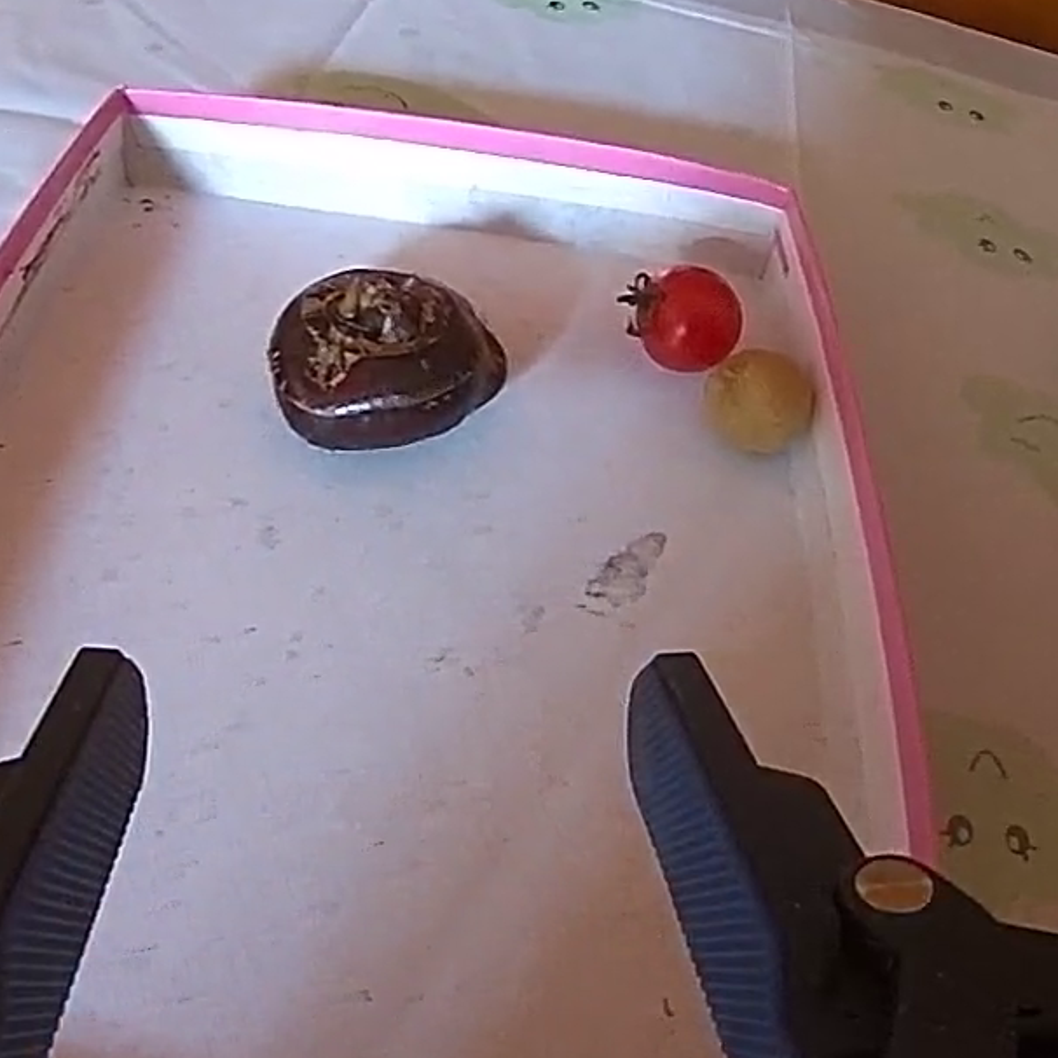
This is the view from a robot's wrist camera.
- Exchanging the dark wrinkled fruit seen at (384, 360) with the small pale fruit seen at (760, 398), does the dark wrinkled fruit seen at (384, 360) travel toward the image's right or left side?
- Right
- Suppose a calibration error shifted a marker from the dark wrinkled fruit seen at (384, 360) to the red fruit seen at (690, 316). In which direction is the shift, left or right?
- Right
